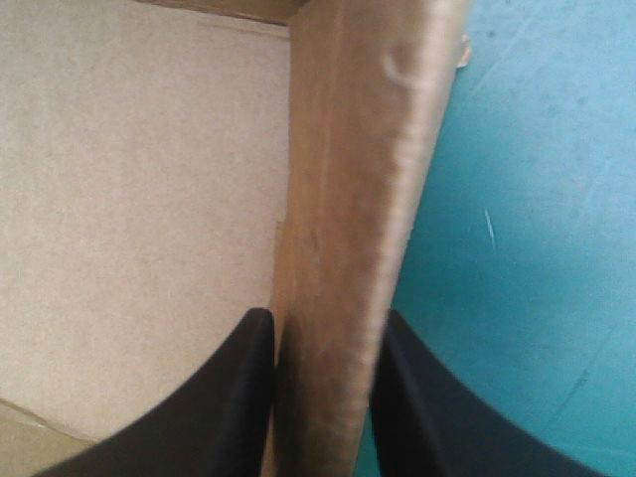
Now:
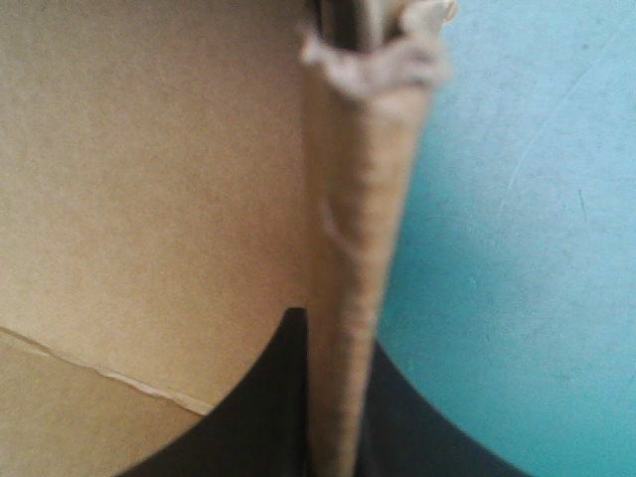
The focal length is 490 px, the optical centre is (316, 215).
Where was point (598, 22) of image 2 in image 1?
[479, 14]
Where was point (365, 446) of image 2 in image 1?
on the gripper
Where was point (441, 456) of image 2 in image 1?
on the gripper
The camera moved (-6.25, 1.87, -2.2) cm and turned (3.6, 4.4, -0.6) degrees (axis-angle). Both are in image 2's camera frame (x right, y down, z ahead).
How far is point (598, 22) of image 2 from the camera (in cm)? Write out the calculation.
In image 1: (479, 14)
Lens distortion: small
With the camera's turn undone = (479, 14) rotated by (-3.6, -4.4, 0.6) degrees = (437, 54)
Disparity in x = 437 - 598 = -161 px
Pixels from centre = 437 - 316 = 121 px
Depth = (focal length * move right - pixels from centre * move ahead) / disparity = (490 * (-6.25) - 121 * (-2.2)) / (-161) = (-3062.5 - (-266.2)) / (-161) = -2796.3 / (-161) = 17.4 cm
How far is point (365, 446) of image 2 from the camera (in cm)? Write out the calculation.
In image 1: it moves with the camera, so can't triangulate
Depth: about 6.6 cm
